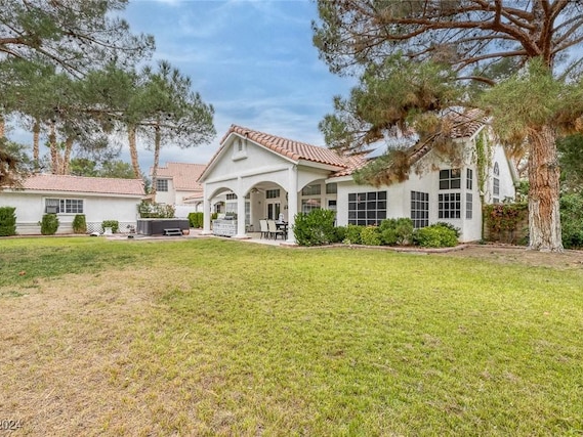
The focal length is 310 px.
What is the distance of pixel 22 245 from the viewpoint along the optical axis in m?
15.2

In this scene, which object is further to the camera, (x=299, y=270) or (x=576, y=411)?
(x=299, y=270)

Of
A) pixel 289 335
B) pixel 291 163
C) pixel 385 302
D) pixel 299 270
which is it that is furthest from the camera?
pixel 291 163

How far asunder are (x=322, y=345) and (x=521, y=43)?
13.1m

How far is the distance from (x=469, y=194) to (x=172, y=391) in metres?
14.7

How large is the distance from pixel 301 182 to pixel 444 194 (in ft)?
21.8

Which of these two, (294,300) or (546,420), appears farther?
(294,300)

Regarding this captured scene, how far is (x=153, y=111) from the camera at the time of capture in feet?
28.0

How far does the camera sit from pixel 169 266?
9187mm

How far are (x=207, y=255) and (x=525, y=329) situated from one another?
9442mm

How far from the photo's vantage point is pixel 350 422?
98.5 inches

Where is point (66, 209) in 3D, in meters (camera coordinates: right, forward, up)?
(-17.21, 23.85, 0.70)

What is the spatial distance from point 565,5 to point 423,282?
30.9 feet

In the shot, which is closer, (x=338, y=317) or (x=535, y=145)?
(x=338, y=317)

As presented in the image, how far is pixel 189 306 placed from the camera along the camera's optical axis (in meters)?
5.37

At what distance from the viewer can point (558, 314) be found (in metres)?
4.76

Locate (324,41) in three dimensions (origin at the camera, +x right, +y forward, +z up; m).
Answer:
(1.16, 10.96, 6.23)

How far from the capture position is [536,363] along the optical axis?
3340 millimetres

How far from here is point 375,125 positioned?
10.6m

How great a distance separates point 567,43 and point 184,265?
582 inches

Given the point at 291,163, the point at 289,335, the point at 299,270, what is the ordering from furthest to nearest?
the point at 291,163
the point at 299,270
the point at 289,335

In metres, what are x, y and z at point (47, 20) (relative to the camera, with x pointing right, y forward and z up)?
(-5.99, 7.67, 4.86)

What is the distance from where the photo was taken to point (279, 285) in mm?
6778
